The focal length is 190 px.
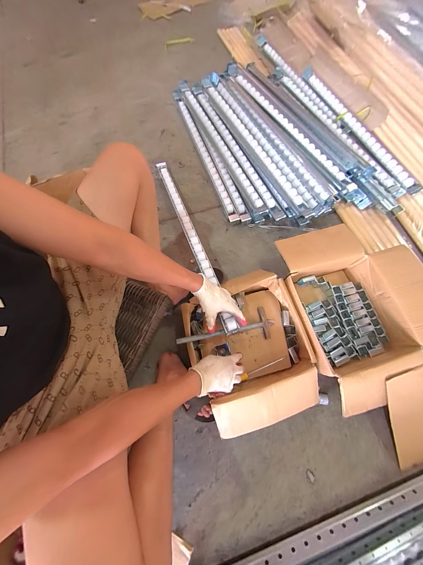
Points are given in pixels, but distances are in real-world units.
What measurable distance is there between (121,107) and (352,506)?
6.699 ft

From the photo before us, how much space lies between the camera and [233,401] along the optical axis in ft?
1.657

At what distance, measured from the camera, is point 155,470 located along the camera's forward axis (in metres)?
0.362

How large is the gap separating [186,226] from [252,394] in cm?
58.5

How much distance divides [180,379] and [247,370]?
0.873 ft

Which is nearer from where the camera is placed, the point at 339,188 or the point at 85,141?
the point at 339,188

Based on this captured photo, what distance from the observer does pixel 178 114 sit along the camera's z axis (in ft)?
3.553

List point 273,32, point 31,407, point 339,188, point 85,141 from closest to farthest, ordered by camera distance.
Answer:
point 31,407
point 339,188
point 85,141
point 273,32

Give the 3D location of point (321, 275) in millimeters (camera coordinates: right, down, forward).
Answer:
(422, -28, 743)

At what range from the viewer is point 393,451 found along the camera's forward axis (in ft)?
1.965

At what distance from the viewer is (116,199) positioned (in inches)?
18.53

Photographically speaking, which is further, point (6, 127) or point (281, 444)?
point (6, 127)

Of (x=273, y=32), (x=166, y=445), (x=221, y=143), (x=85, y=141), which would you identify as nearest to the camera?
(x=166, y=445)

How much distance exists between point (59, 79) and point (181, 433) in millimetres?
2146

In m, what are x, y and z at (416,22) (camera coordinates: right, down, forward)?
(1.201, -1.522, 1.132)

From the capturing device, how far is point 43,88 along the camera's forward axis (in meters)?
1.290

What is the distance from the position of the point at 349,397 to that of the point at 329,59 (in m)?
1.783

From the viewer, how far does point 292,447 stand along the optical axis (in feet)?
1.952

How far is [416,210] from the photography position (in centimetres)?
84.1

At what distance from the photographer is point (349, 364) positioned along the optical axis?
61.7 cm

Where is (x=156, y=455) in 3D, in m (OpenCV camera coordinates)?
(-0.109, 0.340, 0.380)

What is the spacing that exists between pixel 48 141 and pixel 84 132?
21.0cm

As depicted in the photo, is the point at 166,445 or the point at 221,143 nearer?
the point at 166,445
